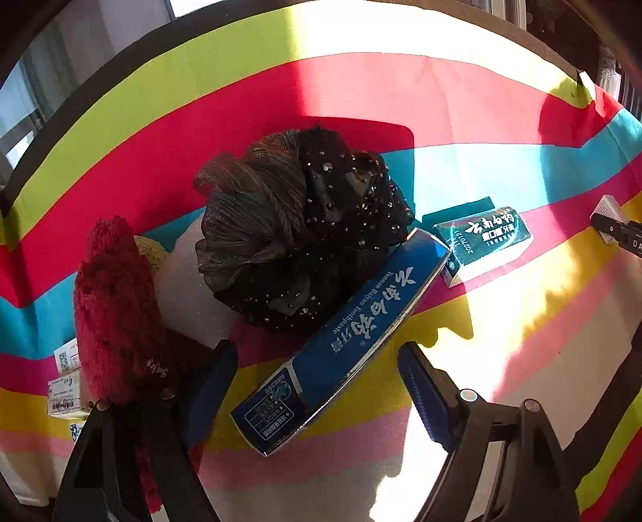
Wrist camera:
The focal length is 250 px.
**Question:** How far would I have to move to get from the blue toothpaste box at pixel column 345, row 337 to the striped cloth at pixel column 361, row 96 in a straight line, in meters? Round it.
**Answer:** They're about 0.14 m apart.

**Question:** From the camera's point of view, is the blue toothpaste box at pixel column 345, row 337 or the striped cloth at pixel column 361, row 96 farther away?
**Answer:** The striped cloth is more distant.

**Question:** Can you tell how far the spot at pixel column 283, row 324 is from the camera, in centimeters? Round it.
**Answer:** Around 10 cm.

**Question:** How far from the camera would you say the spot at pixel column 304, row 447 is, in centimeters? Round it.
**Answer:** Close to 9 cm.

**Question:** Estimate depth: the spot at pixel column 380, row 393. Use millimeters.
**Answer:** About 100 mm.

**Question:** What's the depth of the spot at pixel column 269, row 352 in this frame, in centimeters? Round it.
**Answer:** Depth: 12 cm.

